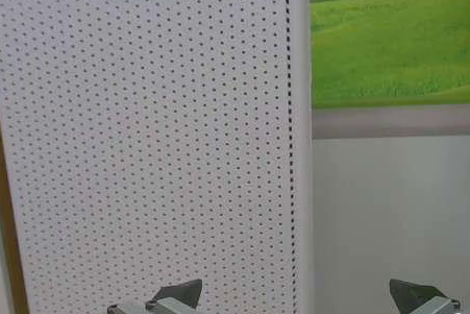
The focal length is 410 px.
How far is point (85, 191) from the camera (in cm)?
72.7
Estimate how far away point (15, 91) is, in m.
0.70
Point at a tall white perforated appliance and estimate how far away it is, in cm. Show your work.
Pixel: (149, 146)
Opposite edges: (12, 193), (311, 168)
Size in the image = √((311 − 12)² + (193 − 168)²) = 300 px
Real size ≈ 54.6 cm
Depth = focal length × real size / size in the image = 410 × 54.6 / 300 = 74.6 cm
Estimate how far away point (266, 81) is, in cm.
64.8
